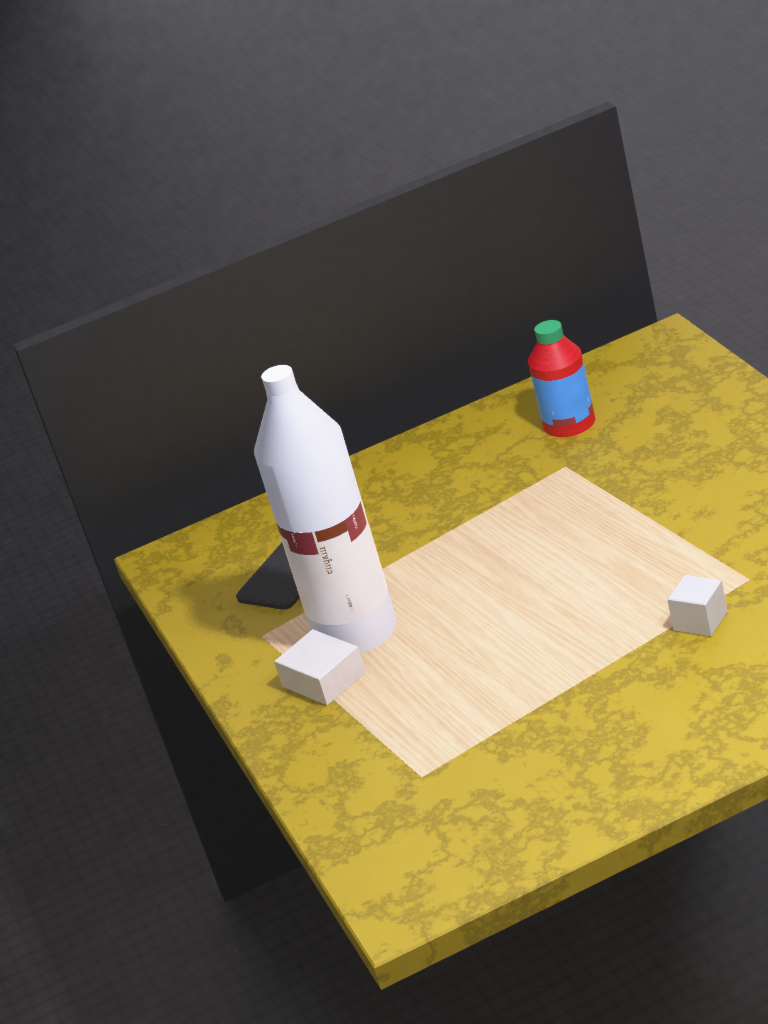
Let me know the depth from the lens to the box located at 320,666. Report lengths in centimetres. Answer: 217 centimetres
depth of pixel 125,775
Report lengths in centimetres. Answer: 316 centimetres
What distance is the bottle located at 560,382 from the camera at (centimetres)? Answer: 244 centimetres
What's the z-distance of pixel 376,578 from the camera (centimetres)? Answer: 221 centimetres
